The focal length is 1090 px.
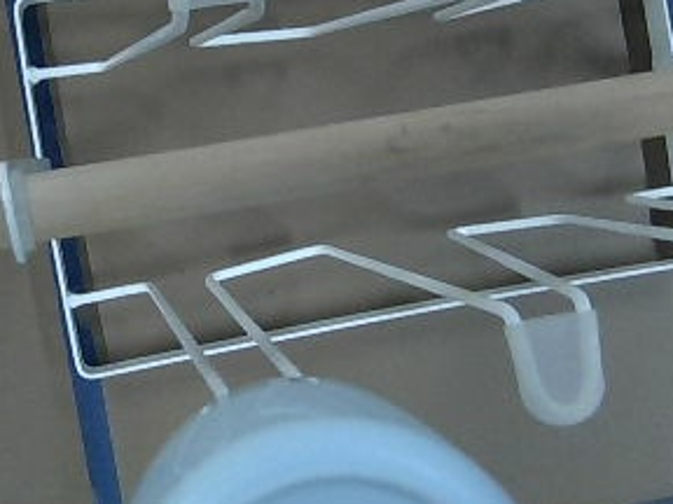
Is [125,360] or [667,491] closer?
[125,360]

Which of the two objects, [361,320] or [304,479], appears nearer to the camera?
[304,479]

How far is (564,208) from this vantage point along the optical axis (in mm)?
405

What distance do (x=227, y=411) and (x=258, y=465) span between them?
0.83 inches

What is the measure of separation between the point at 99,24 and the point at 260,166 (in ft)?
0.590

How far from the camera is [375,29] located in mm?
386

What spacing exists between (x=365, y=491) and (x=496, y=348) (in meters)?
0.262

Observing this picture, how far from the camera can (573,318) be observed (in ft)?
0.801

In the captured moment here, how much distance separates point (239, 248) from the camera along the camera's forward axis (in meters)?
0.383

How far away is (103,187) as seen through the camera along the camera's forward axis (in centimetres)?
20.4

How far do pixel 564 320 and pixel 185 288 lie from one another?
0.170m

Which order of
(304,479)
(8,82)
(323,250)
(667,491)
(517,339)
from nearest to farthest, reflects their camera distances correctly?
(304,479)
(517,339)
(8,82)
(323,250)
(667,491)

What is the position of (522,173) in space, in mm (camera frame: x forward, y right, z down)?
(401, 67, -29)

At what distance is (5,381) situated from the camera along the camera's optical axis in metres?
0.371

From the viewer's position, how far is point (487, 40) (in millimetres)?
395

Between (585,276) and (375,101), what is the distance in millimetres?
99

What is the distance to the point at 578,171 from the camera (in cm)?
40.5

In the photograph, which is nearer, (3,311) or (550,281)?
(3,311)

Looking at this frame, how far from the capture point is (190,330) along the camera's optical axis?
0.382 meters

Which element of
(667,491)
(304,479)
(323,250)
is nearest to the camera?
(304,479)

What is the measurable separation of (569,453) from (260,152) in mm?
244

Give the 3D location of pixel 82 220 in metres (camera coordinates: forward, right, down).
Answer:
(0.204, -0.048, -0.006)

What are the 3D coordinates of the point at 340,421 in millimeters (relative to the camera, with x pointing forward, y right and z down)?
(152, 0, 23)
